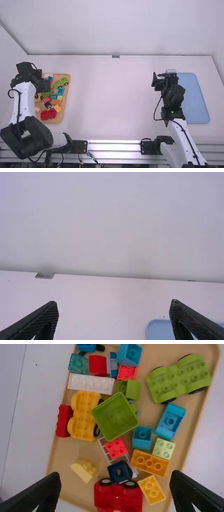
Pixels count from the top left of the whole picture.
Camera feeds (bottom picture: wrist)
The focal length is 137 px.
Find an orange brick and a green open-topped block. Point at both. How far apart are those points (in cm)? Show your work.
Orange brick: at (150, 464), depth: about 24.8 cm
Green open-topped block: at (115, 417), depth: about 25.1 cm
Offset across the image: about 10.6 cm
Depth offset = 25.1 - 24.8 = 0.3 cm
Distance = sqrt(offset across the image^2 + depth offset^2) = sqrt(10.6^2 + 0.3^2) = 10.6 cm
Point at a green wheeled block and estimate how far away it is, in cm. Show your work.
Location: (179, 378)
Edges: (172, 364), (185, 394)
Apparent size = sqrt((185 - 172)^2 + (394 - 364)^2) = 33 px
True size: about 5.3 cm
Distance = focal length * true size / apparent size = 137 * 5.3 / 33 = 22.0 cm
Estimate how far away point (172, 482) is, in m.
0.091
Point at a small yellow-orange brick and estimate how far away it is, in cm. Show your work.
Location: (151, 489)
Edges: (145, 477), (157, 502)
Apparent size = sqrt((157 - 145)^2 + (502 - 477)^2) = 28 px
True size: about 4.8 cm
Distance = focal length * true size / apparent size = 137 * 4.8 / 28 = 23.5 cm
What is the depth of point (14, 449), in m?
0.352
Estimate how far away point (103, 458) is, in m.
0.292
